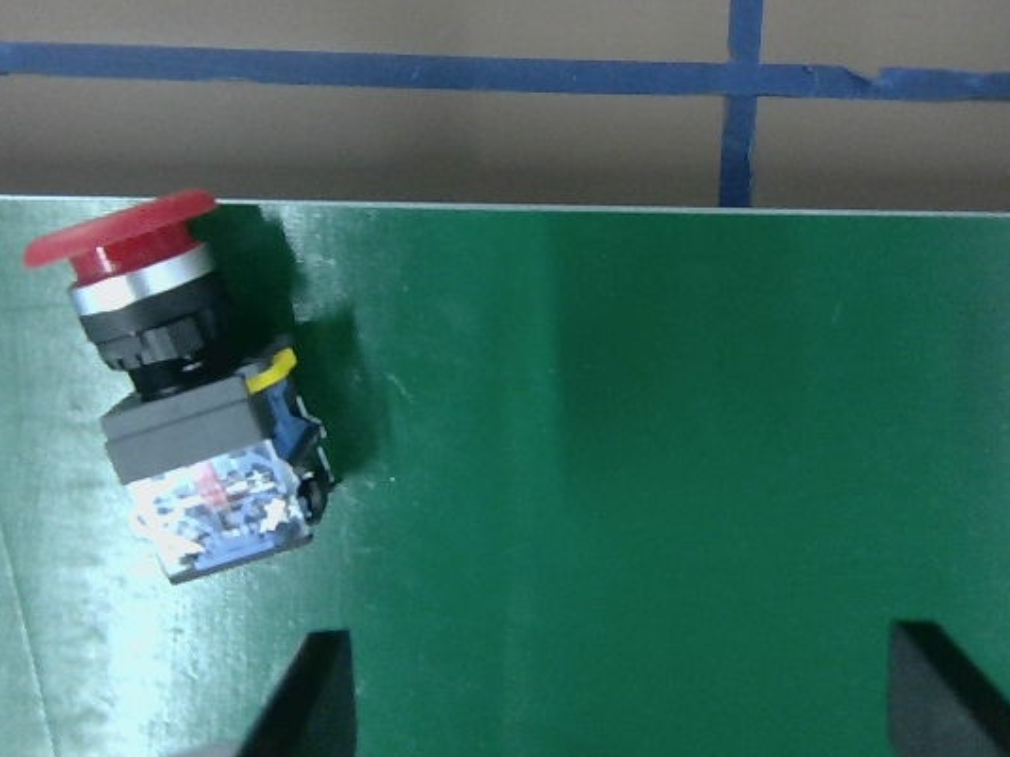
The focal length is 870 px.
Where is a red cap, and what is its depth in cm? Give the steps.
Pixel: (127, 240)
Opposite edges: (115, 214), (132, 270)
Span in pixels = √((132 − 115)² + (270 − 214)²) = 59 px
True span ≈ 1.3 cm
Depth = focal length × true span ÷ span in pixels = 870 × 1.3 ÷ 59 = 19.2 cm
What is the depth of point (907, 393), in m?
0.21
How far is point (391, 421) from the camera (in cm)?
20.7
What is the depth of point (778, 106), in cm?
26.5
